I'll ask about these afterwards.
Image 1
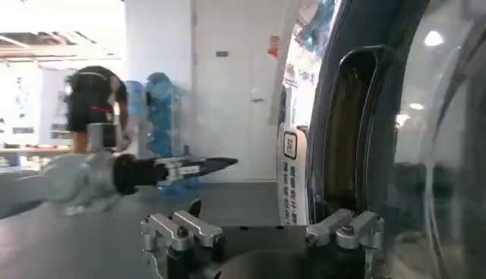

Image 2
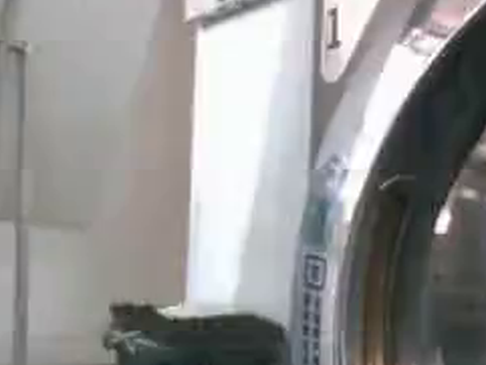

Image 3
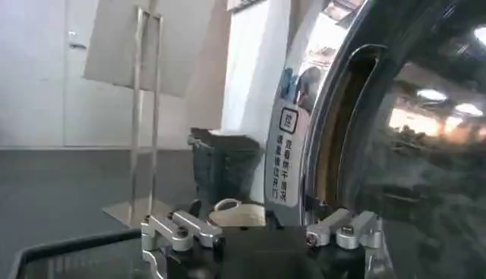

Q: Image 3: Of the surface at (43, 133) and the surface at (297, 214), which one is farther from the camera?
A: The surface at (43, 133)
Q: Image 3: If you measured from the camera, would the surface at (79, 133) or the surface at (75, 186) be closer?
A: The surface at (75, 186)
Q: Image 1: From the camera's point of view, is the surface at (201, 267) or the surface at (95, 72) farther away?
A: The surface at (95, 72)
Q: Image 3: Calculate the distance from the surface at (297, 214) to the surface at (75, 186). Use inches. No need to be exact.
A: 75 in
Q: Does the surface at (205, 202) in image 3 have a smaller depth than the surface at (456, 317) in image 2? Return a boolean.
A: False
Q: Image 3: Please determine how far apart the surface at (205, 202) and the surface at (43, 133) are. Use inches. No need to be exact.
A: 84 in
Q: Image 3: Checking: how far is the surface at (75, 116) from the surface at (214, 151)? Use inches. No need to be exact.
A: 84 in
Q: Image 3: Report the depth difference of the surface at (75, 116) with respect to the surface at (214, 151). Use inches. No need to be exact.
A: 50 in
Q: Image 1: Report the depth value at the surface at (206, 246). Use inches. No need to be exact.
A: 6 in
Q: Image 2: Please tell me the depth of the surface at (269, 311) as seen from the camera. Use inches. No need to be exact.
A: 73 in
